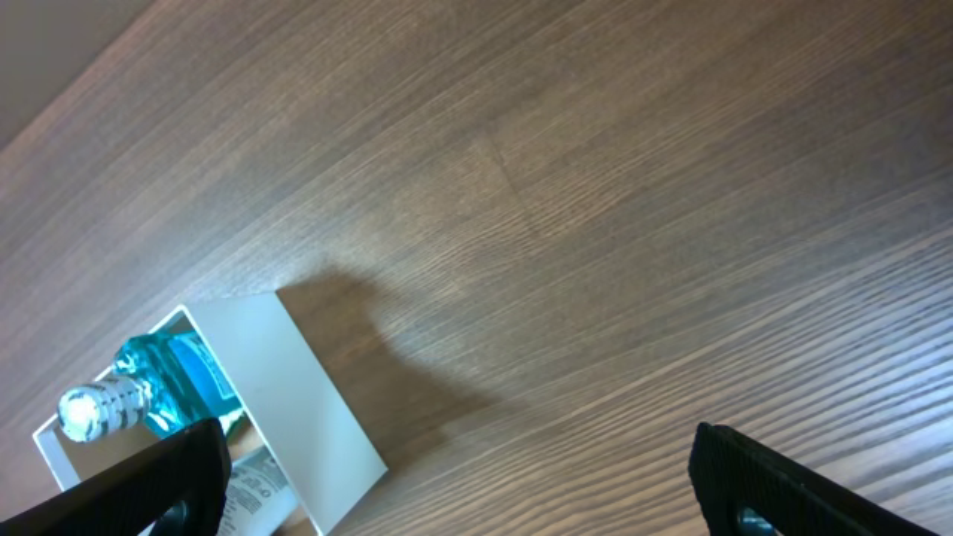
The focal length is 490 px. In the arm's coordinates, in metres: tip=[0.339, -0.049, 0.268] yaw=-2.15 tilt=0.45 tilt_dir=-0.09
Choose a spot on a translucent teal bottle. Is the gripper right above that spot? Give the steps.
Translucent teal bottle: at (167, 387)
Going straight down, the gripper lands at: (556, 301)
Gap right in the picture ≈ -0.235 m
Gap up in the picture ≈ -0.051 m
Picture right, in the arm's axes = (cos(yaw), sin(yaw)) = (cos(-2.15), sin(-2.15)) = (-0.547, -0.837)
Picture up, in the arm's axes = (-sin(yaw), cos(yaw)) = (0.837, -0.547)
Move = gap right × picture right + gap up × picture up = -0.235 × (-0.547, -0.837) + (-0.051) × (0.837, -0.547) = (0.086, 0.225) m
Goal = tip + move = (0.339, -0.049) + (0.086, 0.225) = (0.425, 0.176) m
Length of the move = √(0.086² + 0.225²) = 0.241 m
Lined up (within 0.02 m)? 0.241 ≥ 0.02, so no
